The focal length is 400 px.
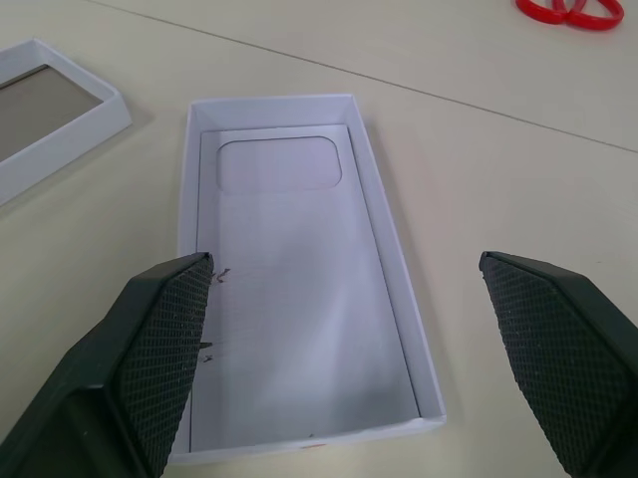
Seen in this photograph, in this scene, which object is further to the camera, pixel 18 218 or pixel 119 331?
pixel 18 218

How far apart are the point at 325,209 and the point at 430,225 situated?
5.6 centimetres

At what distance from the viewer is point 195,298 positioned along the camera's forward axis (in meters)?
0.089

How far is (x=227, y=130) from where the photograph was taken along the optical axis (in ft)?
0.795

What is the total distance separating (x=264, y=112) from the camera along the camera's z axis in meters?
0.236

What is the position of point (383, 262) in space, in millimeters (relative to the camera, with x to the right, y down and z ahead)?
(34, 12, 192)

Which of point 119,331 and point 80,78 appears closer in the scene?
point 119,331

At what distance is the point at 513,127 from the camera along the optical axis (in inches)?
10.22

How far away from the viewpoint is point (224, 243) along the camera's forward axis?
0.196 meters

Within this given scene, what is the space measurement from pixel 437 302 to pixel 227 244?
0.341ft

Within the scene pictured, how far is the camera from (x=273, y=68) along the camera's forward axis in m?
0.288

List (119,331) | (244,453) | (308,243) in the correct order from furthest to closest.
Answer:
(308,243)
(244,453)
(119,331)

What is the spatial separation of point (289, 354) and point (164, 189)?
0.379 ft

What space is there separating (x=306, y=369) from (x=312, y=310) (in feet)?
0.088

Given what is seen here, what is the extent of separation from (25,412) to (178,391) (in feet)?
0.084

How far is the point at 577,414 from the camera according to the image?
6.5 centimetres

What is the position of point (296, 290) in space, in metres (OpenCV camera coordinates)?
(-0.008, 0.024, 0.183)

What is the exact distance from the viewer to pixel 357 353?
16.8cm

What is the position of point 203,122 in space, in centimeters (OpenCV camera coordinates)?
(-6.7, -7.0, 23.8)

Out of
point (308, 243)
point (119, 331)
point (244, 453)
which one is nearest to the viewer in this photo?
point (119, 331)

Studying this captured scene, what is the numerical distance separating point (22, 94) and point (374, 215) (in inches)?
9.63

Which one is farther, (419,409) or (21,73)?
(21,73)

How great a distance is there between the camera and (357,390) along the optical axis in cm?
15.8
